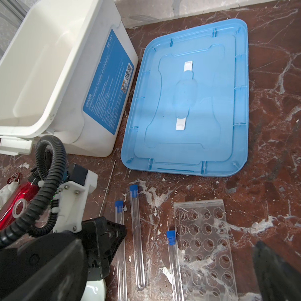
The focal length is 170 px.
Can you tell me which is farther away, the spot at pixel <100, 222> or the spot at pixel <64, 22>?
the spot at pixel <64, 22>

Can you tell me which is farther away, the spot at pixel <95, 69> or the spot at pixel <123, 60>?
the spot at pixel <123, 60>

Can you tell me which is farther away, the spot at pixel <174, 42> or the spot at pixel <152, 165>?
the spot at pixel <174, 42>

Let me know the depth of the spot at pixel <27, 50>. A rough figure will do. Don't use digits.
forty-two centimetres

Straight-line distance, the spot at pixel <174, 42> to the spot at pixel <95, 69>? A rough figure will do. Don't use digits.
twenty-three centimetres

